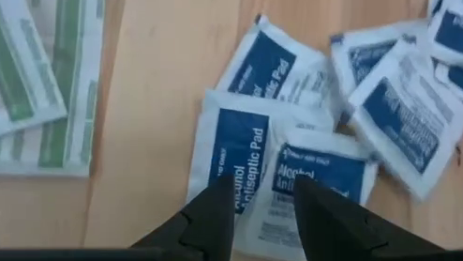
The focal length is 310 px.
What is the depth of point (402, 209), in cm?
12.3
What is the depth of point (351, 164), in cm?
11.8
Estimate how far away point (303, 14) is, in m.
0.13
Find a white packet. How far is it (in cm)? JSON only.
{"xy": [410, 117], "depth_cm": 12.7}
